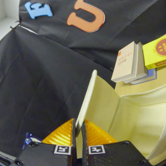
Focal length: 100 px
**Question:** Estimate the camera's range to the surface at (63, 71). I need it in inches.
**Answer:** 38.9 inches

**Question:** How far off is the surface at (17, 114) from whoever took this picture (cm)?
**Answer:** 81.8 centimetres

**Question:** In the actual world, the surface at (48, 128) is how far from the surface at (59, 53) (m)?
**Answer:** 0.960 metres

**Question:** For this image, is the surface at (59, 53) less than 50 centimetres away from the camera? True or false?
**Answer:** False

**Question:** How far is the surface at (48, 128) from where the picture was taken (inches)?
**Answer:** 34.7 inches

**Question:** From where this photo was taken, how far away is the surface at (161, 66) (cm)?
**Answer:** 37.2 centimetres

